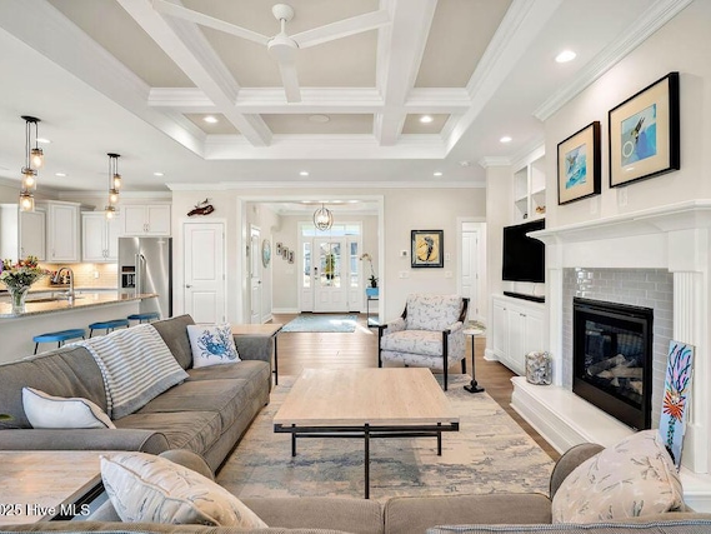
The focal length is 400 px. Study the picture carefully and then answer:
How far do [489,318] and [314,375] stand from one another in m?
3.04

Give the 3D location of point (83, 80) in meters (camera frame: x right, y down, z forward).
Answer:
(-1.99, -1.36, 3.02)

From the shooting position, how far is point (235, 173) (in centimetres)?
598

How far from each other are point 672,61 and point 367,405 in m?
2.48

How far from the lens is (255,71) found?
3.41m

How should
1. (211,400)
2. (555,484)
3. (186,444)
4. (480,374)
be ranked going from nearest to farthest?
(555,484) < (186,444) < (211,400) < (480,374)

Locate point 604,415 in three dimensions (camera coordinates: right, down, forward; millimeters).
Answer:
(1673, 1000, 2605)

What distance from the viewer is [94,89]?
10.4 ft

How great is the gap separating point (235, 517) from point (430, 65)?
132 inches

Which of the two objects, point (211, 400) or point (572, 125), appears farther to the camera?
point (572, 125)

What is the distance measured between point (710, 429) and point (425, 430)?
1343mm

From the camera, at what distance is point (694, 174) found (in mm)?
1899

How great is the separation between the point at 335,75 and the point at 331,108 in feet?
1.27

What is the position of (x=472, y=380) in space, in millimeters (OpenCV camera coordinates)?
(1173, 1133, 3920)

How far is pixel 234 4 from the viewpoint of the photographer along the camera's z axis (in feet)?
8.36

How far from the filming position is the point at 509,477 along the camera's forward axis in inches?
91.9

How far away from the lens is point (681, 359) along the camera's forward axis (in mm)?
1886

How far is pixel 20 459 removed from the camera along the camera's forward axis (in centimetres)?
138

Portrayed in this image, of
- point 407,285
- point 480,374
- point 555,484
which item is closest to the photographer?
point 555,484

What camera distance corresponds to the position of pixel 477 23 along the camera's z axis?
268 cm

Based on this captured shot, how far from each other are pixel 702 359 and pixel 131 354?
10.2 ft

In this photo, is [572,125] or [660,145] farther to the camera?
[572,125]

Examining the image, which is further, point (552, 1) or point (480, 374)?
point (480, 374)
